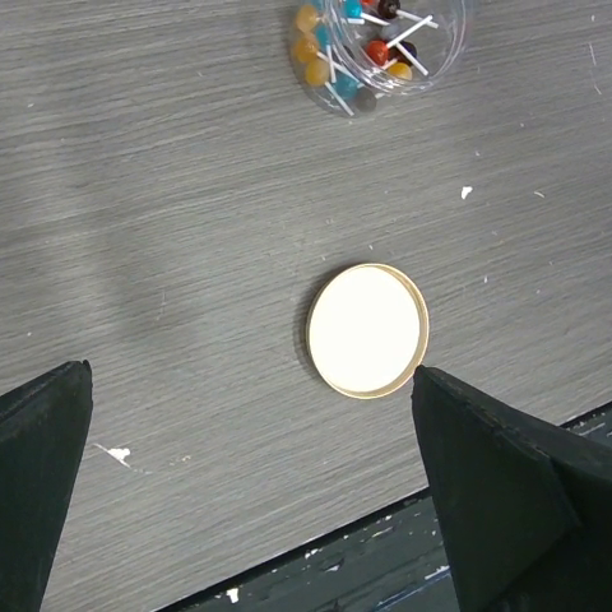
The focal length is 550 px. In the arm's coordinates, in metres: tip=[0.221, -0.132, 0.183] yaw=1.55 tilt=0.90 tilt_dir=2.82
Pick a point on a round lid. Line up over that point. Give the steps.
Round lid: at (366, 332)
Where the gripper would land: (149, 332)
Error right in the image: about 0.137 m
Error up in the image: about -0.003 m
Image right, in the arm's axes = (cos(yaw), sin(yaw)) = (cos(1.55), sin(1.55)) = (0.021, 1.000)
Image up, in the arm's axes = (-sin(yaw), cos(yaw)) = (-1.000, 0.021)
Move = error right * image right + error up * image up = 0.137 * (0.021, 1.000) + (-0.003) * (-1.000, 0.021) = (0.006, 0.137) m
Target = tip + move = (0.221, -0.132) + (0.006, 0.137) = (0.227, 0.005) m
Distance to move = sqrt(0.006^2 + 0.137^2) = 0.137 m
Already lined up (within 0.02 m)? 0.137 >= 0.02, so no
